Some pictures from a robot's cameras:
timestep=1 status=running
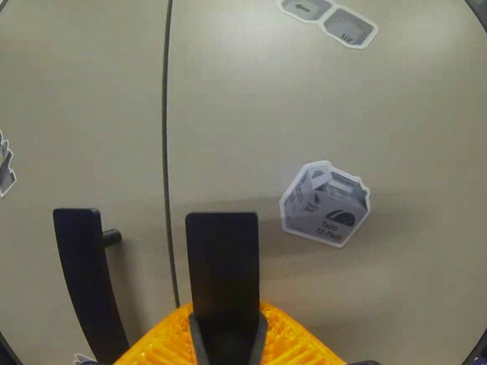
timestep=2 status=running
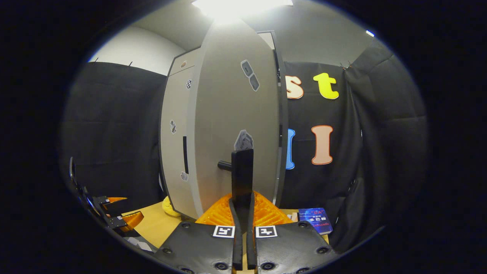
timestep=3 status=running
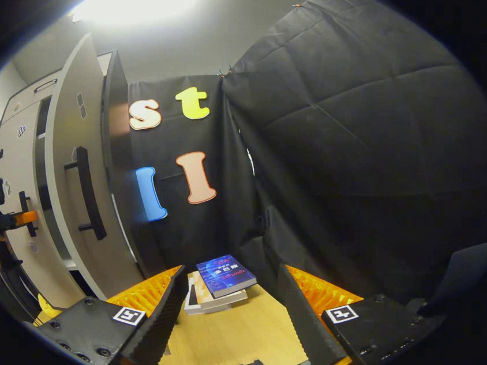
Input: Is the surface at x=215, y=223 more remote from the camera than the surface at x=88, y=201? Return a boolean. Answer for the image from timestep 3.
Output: True
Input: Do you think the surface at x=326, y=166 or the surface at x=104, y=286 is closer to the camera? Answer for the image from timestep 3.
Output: The surface at x=104, y=286
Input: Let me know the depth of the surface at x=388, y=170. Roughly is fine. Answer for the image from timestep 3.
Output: 0.41 m
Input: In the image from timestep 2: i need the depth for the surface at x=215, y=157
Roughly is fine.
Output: 0.16 m
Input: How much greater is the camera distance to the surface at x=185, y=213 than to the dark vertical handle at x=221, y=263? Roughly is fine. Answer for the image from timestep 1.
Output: 0.03 m
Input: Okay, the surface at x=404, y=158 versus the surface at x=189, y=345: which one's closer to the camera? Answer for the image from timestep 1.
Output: The surface at x=189, y=345
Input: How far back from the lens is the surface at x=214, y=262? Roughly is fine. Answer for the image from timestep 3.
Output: 0.70 m
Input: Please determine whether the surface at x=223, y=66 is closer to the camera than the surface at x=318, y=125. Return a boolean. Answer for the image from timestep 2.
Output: True
